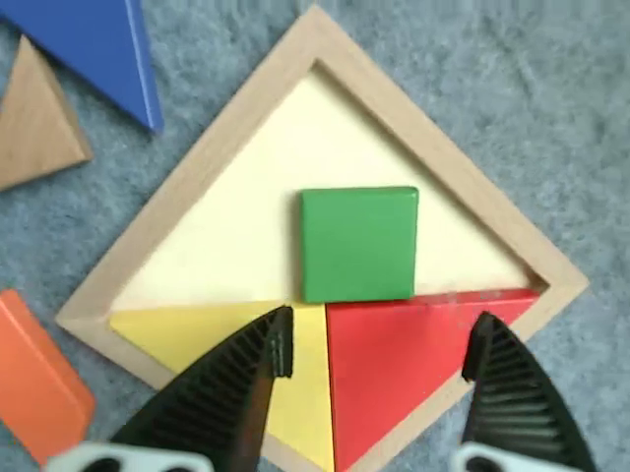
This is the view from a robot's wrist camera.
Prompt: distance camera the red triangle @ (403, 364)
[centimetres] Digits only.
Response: 14.7

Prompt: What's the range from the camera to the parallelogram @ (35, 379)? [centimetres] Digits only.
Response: 14.1

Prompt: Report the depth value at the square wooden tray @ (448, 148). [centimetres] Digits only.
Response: 12.8

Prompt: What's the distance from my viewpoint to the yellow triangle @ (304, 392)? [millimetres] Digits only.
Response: 148

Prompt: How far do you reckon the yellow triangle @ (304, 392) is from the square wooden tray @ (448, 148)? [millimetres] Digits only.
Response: 90

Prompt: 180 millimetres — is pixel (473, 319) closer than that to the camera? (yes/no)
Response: Yes

